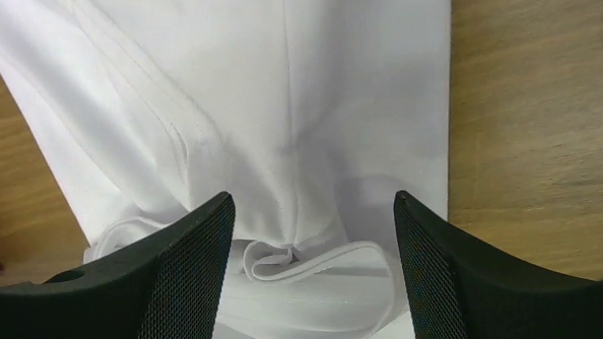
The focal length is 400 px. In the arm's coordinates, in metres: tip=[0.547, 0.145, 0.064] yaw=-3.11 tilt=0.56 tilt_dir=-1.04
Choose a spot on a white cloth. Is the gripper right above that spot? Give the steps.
White cloth: at (197, 50)
Where the gripper would land: (339, 158)
Error right in the image: about -0.067 m
Error up in the image: about 0.047 m
Image right, in the arm's axes = (cos(yaw), sin(yaw)) = (cos(-3.11), sin(-3.11)) = (-1.000, -0.032)
Image up, in the arm's axes = (-sin(yaw), cos(yaw)) = (0.032, -1.000)
Move = error right * image right + error up * image up = -0.067 * (-1.000, -0.032) + 0.047 * (0.032, -1.000) = (0.069, -0.045) m
New position = tip + move = (0.547, 0.145) + (0.069, -0.045) = (0.616, 0.100) m
Length of the move = sqrt(0.069^2 + (-0.045)^2) = 0.082 m
Lined up (within 0.02 m)? 0.082 >= 0.02, so no
